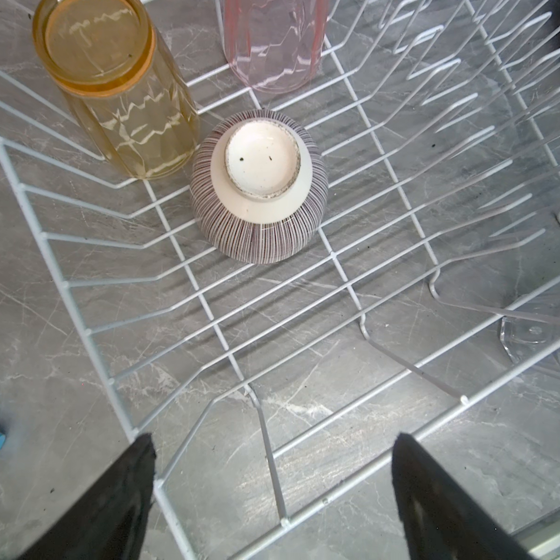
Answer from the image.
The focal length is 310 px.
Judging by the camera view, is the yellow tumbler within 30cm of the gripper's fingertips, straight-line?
Yep.
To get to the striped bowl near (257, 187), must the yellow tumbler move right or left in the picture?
right
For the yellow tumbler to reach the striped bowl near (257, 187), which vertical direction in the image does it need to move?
down
